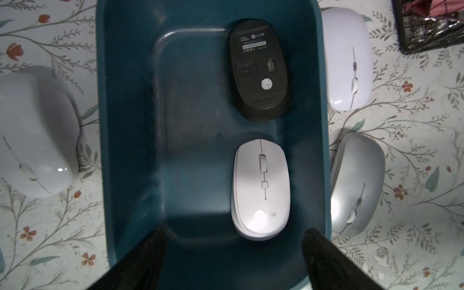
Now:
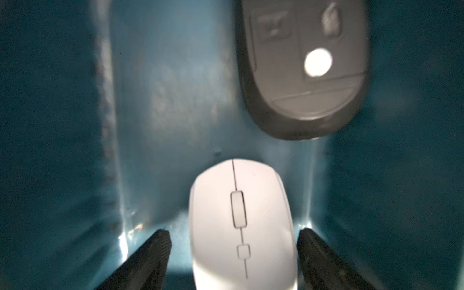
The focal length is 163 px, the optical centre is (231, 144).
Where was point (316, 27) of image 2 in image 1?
[265, 69]
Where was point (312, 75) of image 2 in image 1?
[265, 89]
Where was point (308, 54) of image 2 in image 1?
[262, 80]
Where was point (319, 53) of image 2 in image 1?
[266, 80]
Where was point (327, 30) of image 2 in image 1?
[270, 70]
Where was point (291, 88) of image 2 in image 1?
[255, 95]
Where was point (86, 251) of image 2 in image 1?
[146, 193]
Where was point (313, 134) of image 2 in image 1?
[269, 117]
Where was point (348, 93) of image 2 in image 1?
[281, 96]
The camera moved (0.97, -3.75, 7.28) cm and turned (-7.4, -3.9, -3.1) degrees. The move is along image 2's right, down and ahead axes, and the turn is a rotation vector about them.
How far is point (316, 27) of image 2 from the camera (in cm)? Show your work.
In image 1: (265, 69)
Lens distortion: small, but non-square pixels can throw off triangulation
Estimated depth ~ 6.7 cm
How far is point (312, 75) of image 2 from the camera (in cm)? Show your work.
In image 1: (265, 89)
Lens distortion: small
Corrected for the turn = (265, 89) rotated by (7.4, 3.9, 3.1) degrees = (283, 66)
Parallax in x = 283 - 312 = -29 px
Pixels from centre = 283 - 231 = 52 px
Depth = (focal length * move right - pixels from centre * move ahead) / parallax = (163 * 0.97 - 52 * 7.28) / (-29) = (158.11 - 378.56) / (-29) = -220.45 / (-29) = 7.6 cm
